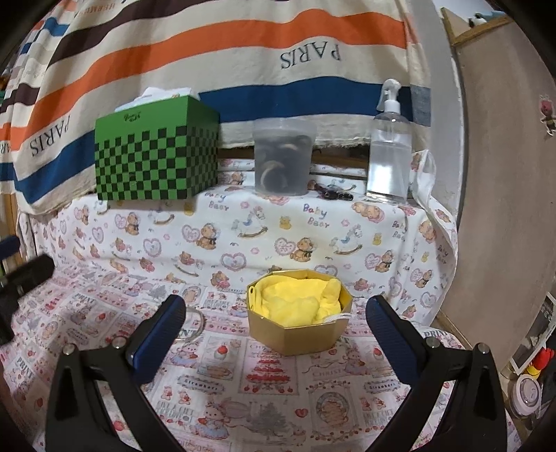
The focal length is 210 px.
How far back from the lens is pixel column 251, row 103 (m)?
0.308 metres
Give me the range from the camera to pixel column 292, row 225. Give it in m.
0.275 metres
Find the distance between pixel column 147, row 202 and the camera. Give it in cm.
26.7 centimetres
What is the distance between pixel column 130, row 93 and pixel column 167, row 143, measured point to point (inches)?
8.4 inches
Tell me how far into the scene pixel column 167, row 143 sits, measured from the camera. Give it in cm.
21.7 centimetres
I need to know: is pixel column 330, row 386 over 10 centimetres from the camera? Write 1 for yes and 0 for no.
1
